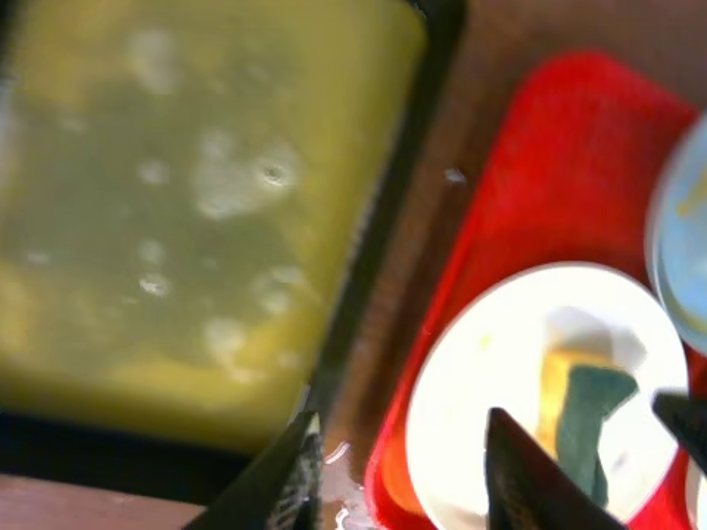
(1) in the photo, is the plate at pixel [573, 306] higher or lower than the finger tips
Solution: Higher
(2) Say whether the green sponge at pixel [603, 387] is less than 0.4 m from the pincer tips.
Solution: Yes
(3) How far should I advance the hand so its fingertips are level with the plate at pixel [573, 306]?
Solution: 0.185 m
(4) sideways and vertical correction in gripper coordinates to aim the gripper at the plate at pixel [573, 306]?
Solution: Right by 0.103 m, down by 0.081 m
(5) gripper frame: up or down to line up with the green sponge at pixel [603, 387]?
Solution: Down
